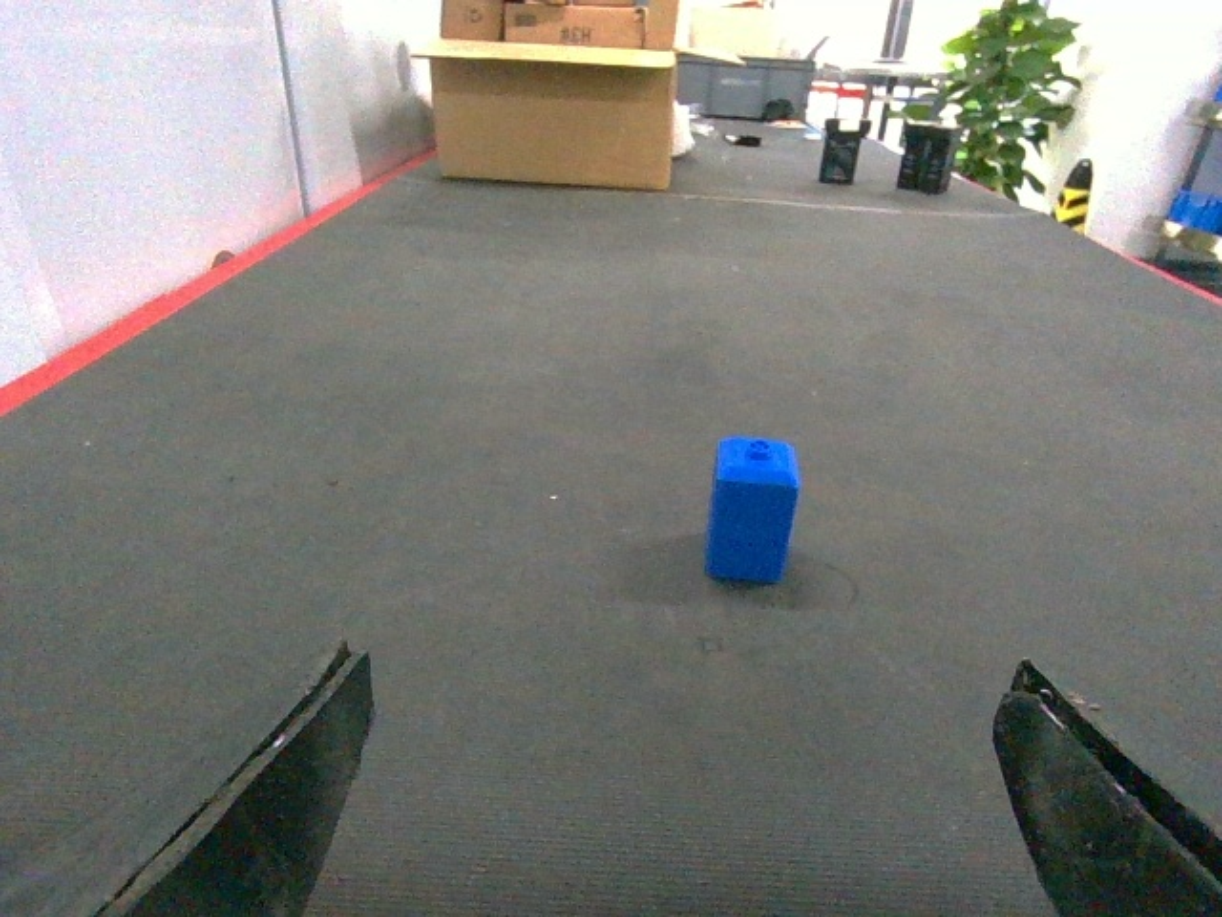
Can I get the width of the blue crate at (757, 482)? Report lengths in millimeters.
Somewhere near 46 millimeters.
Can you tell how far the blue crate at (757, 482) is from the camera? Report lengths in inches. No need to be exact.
Roughly 16 inches from the viewpoint.
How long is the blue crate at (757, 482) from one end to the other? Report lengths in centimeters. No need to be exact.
It's about 8 centimeters long.
